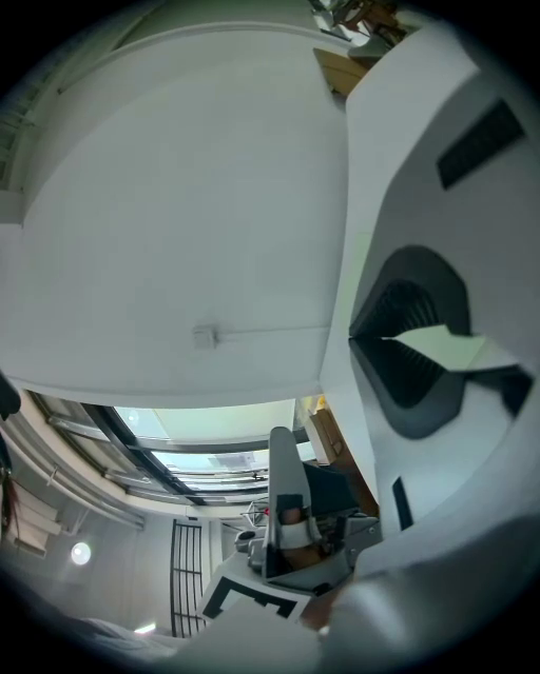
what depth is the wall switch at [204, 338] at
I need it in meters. about 0.576 m
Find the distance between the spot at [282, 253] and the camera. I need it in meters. about 0.511 m
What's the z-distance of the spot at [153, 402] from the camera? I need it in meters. about 0.664 m
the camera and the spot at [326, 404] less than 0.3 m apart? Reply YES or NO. NO
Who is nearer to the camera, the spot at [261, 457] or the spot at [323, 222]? the spot at [323, 222]
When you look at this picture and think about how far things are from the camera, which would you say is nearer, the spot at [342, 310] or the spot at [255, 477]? the spot at [342, 310]
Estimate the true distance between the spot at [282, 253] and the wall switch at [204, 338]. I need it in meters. about 0.423 m
